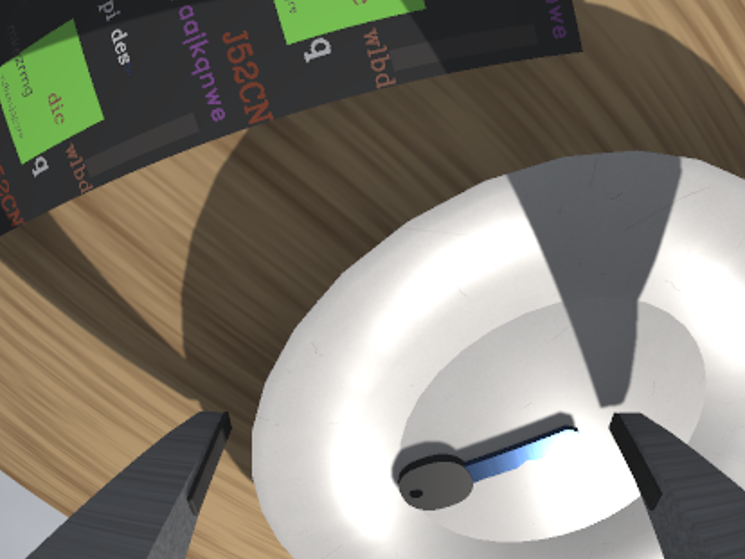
How far are the pincers' tips from the key near (459, 475) (inches)? Answer in a sentence.
Distance is 0.8 in.

How far do I need to slide sideways to line up with the plate near (526, 358) (inches)? Tell me briefly.
Looks like 0.9 in to the right.

Fingertips to the book near (134, 27): how far (inches)? Answer in a sentence.
It's 4.3 in.

Figure out if the end effector must move up or down in its own image frame to point at the plate near (526, 358). Answer in a sentence.
Head up to aim at the plate near (526, 358).

